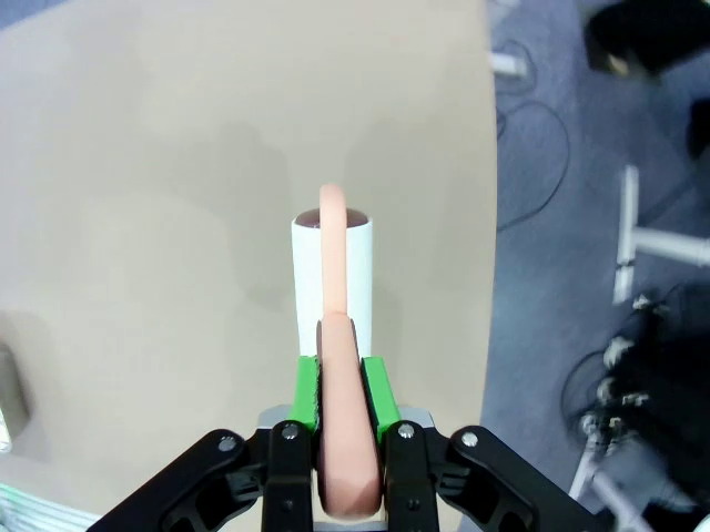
In terms of distance to the camera, between pixel (212, 119) and the lint roller at (334, 278) the larger belongs to pixel (212, 119).
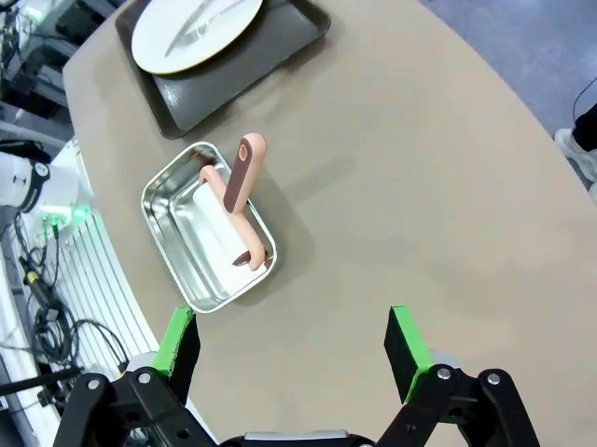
In terms of distance to the camera, between the bare table at (420, 186) and pixel (69, 184) the larger belongs to pixel (69, 184).
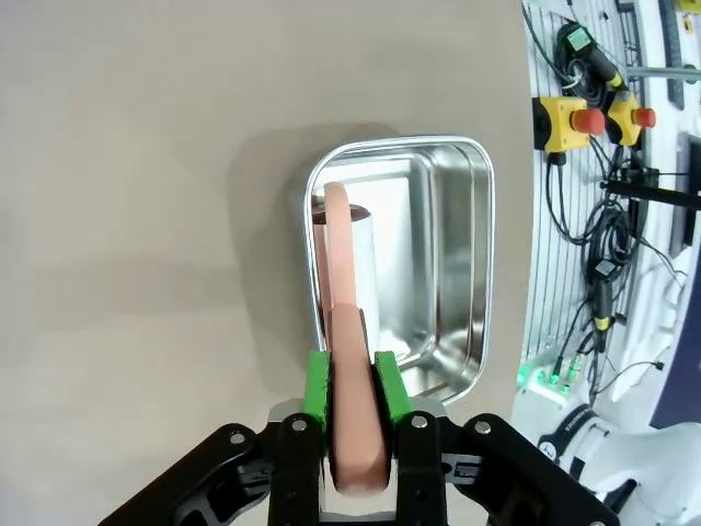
In terms of distance to the camera, between pixel (560, 295) and the pan at (445, 251) the larger belongs to pixel (560, 295).
